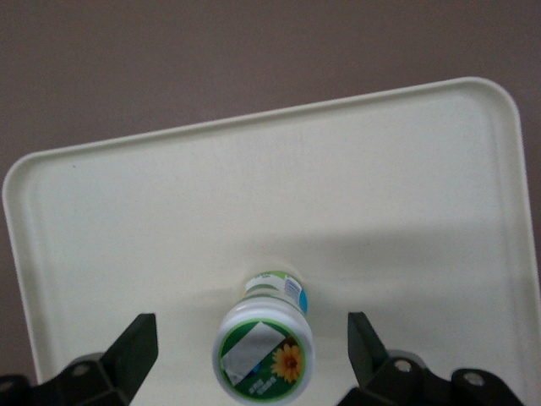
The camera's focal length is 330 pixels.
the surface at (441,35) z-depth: 9.4 inches.
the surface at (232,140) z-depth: 10.0 inches.
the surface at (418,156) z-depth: 9.6 inches.
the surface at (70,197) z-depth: 10.6 inches.
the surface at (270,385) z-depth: 6.5 inches.
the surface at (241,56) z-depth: 9.9 inches.
